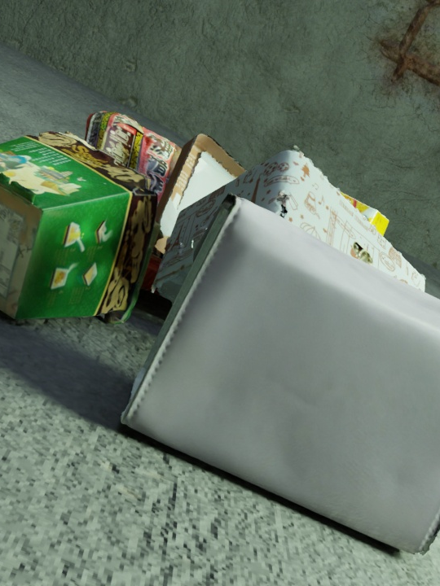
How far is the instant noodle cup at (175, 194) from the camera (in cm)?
69.2
